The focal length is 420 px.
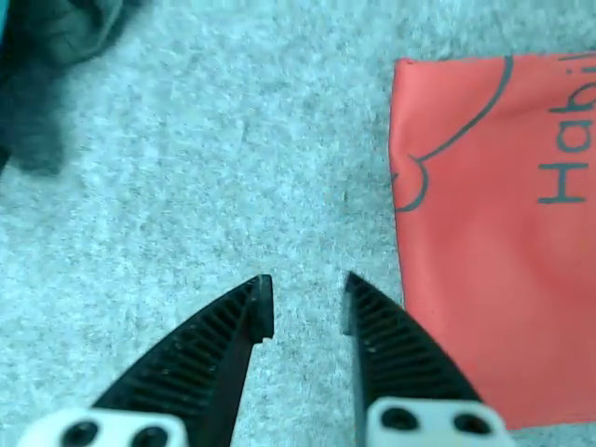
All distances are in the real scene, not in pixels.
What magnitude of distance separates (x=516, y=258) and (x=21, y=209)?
215 millimetres

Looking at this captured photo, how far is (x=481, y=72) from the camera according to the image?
172mm

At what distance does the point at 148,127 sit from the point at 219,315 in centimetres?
10.6

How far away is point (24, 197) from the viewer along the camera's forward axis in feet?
0.623

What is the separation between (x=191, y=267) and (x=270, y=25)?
0.362 ft

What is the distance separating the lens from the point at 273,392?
0.656ft

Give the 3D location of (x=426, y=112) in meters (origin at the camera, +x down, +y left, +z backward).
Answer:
(-0.044, -0.057, -0.175)

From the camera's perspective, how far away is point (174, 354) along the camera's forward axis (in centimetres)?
9.4

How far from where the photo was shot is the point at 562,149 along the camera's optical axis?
17.4 cm

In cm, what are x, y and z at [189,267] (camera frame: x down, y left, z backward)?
(2.2, 4.4, -19.3)

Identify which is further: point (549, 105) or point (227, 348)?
point (549, 105)

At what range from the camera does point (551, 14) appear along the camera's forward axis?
0.174 metres

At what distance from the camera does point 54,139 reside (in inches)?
7.34

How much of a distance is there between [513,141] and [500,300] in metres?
0.066

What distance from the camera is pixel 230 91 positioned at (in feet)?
0.594

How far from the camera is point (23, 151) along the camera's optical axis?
187 mm

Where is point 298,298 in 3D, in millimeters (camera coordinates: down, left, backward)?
(37, -5, -194)

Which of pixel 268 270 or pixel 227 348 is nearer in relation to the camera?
pixel 227 348

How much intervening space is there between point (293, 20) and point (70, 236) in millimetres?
136
